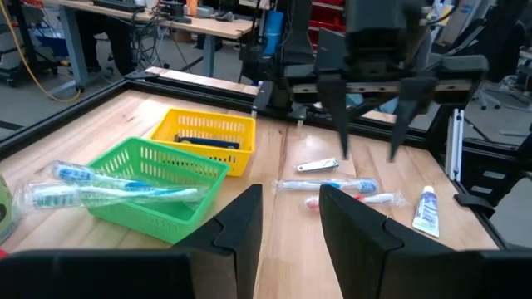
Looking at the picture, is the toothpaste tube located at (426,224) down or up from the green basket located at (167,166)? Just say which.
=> down
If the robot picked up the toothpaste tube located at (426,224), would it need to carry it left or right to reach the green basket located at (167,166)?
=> left
